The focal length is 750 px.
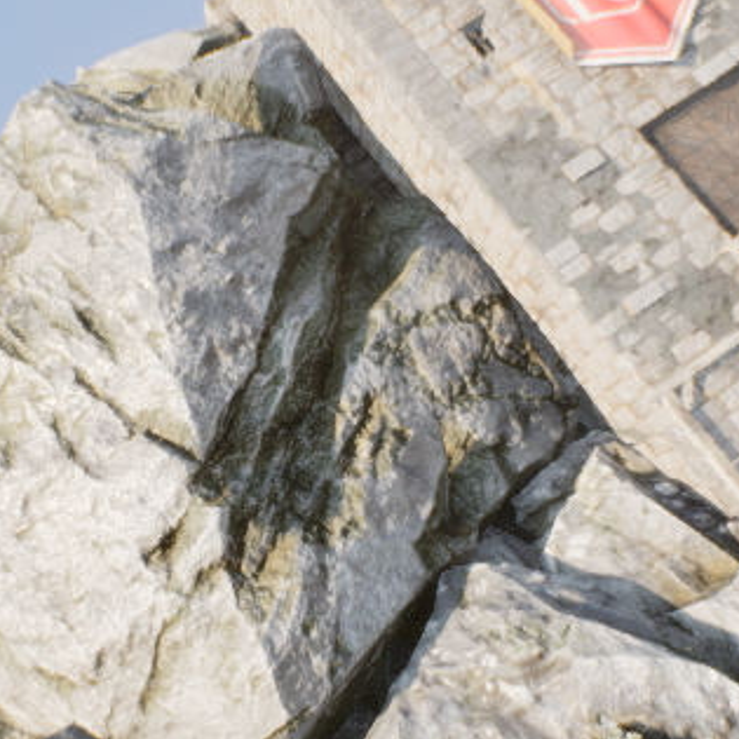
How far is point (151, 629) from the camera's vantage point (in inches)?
451

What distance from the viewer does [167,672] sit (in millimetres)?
11530

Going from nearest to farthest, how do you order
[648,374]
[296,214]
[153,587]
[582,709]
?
[582,709] < [153,587] < [648,374] < [296,214]

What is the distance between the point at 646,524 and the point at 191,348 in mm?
8290

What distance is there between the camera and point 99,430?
12331 mm

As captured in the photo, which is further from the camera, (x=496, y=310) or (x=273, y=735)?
(x=496, y=310)

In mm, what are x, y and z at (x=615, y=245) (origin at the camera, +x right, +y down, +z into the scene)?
(4305, -2124, 14192)

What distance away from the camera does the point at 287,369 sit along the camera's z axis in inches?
514

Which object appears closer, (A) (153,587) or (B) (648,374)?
(A) (153,587)

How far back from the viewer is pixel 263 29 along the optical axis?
1918 centimetres

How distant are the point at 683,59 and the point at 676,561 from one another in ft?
30.9

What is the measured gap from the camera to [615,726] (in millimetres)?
9898

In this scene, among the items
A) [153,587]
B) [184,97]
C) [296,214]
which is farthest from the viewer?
[184,97]

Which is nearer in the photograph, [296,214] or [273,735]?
[273,735]

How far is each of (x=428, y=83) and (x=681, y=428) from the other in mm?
7810

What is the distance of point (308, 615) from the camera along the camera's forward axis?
435 inches

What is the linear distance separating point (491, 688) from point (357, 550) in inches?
113

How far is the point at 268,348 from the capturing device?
13.1 m

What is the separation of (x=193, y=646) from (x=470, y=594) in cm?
460

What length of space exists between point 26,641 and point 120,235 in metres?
7.47

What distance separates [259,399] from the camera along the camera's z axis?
12.7m

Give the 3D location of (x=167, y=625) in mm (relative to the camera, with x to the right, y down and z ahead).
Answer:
(-3237, 4098, 11354)

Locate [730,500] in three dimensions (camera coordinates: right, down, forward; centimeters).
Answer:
(598, 228, 1309)
